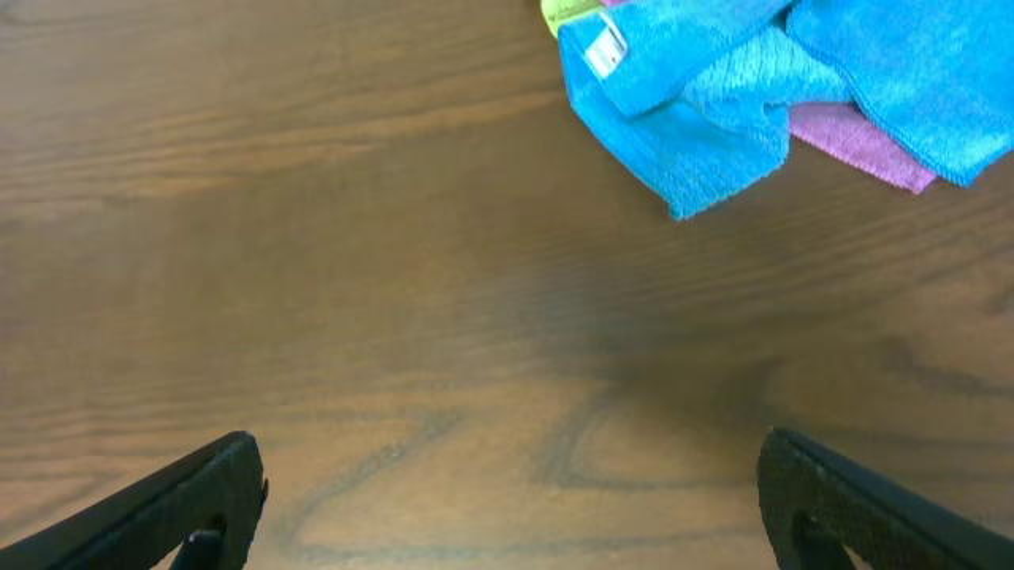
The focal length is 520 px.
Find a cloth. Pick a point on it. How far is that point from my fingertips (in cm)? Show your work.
Where the fingertips would meet: at (501, 471), depth ≈ 9.5 cm
Cloth: at (832, 127), depth ≈ 28.3 cm
Forward = object depth − fingertip depth = 28.3 − 9.5 = 18.8 cm
Right of the fingertips ≈ 18.4 cm
Down from the fingertips ≈ -12.1 cm
Total distance = √(forward² + right² + down²) = √(18.8² + 18.4² + (-12.1)²) = 29.0 cm
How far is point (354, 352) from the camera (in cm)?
28.5
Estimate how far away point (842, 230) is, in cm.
26.9
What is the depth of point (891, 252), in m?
0.261
